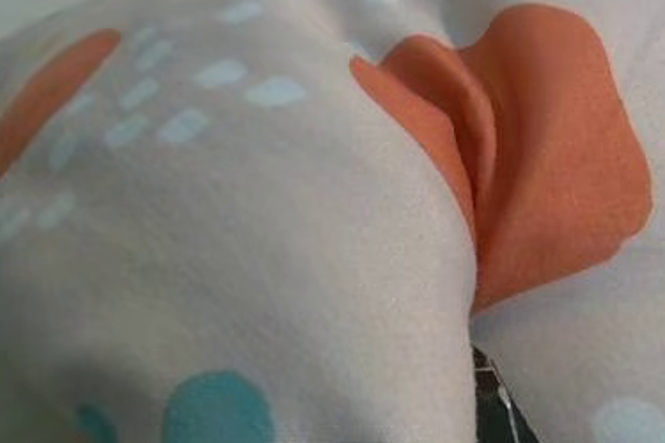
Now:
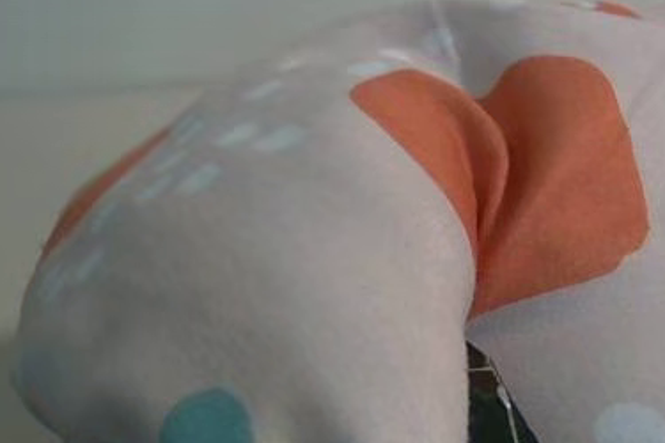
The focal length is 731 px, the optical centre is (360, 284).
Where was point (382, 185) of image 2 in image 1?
moved
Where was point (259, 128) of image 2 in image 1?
moved
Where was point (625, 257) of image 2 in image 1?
moved
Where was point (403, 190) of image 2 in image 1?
moved
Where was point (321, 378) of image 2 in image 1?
moved
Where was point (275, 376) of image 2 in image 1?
moved
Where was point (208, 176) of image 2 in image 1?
moved
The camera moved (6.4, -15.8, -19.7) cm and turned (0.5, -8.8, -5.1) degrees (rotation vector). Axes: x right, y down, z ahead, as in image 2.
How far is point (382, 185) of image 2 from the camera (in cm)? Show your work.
In image 1: it moved, so can't triangulate
Depth by eye ≈ 9.0 cm
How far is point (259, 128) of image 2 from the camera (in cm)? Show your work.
In image 1: it moved, so can't triangulate
Depth by eye ≈ 10.5 cm
